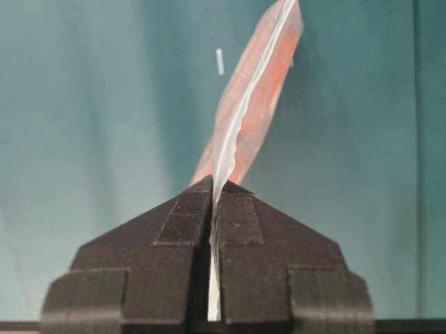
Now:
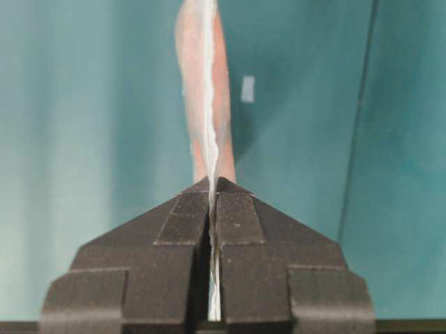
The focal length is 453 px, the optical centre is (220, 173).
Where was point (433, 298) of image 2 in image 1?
out of view
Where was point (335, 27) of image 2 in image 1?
out of view
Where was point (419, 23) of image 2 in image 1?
out of view
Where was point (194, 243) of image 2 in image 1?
on the gripper
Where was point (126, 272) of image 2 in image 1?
on the gripper
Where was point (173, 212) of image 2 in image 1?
on the gripper
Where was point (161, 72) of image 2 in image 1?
[192, 56]
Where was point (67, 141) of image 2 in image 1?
[117, 141]
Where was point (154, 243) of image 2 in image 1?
on the gripper
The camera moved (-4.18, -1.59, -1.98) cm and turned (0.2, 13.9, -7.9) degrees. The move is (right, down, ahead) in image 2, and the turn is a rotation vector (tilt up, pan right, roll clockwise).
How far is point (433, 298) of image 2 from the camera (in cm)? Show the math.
Match in image 1: out of view, so can't triangulate
Depth by eye ~ 40.2 cm
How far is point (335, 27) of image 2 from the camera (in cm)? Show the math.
Match in image 1: out of view, so can't triangulate
Depth by eye ~ 32.8 cm
